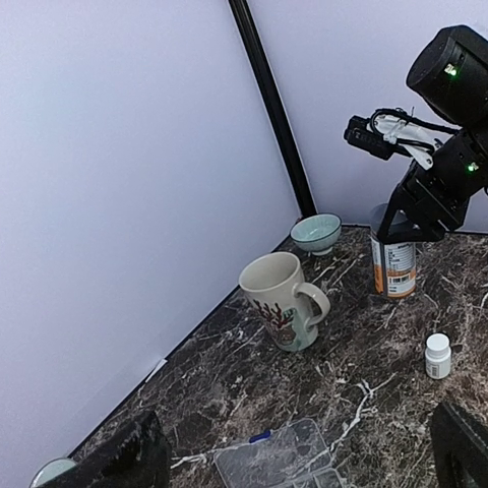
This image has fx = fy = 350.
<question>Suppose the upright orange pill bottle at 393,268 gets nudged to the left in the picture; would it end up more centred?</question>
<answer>yes</answer>
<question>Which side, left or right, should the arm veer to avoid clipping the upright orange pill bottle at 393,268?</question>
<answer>left</answer>
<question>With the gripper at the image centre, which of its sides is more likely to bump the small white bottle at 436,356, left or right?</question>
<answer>right</answer>
